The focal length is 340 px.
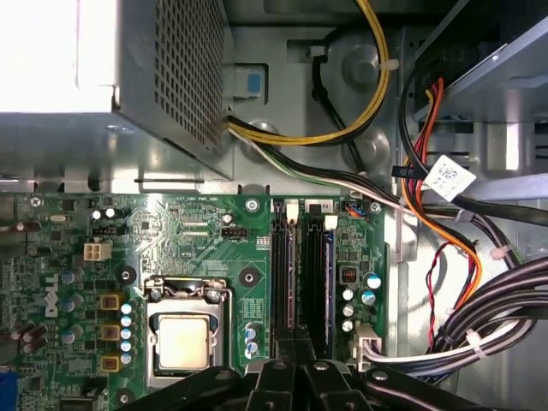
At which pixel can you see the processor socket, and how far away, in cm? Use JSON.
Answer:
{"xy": [183, 339], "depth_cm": 19.8}

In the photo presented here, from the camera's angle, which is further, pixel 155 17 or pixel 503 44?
pixel 503 44

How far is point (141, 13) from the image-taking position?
7.3cm

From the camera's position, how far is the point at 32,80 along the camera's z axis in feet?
0.207

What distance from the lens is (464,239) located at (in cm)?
18.1

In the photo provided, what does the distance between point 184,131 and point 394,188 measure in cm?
14.5

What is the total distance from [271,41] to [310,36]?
0.025m

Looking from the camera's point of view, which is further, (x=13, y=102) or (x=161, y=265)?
(x=161, y=265)

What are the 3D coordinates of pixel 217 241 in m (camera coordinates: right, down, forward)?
(-0.033, 0.020, 0.204)

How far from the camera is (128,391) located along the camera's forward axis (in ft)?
0.668

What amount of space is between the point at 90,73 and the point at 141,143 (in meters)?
0.031

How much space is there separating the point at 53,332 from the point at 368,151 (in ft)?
0.734

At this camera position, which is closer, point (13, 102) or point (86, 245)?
point (13, 102)

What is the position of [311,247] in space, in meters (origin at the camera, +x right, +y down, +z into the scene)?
(0.022, 0.021, 0.191)

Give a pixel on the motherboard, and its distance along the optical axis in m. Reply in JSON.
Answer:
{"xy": [206, 240], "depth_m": 0.204}

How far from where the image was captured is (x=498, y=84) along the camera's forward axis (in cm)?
14.6

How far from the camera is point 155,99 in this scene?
8.2cm

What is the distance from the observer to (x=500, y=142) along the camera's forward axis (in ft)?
0.679

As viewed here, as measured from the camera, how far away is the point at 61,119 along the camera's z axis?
6.8cm
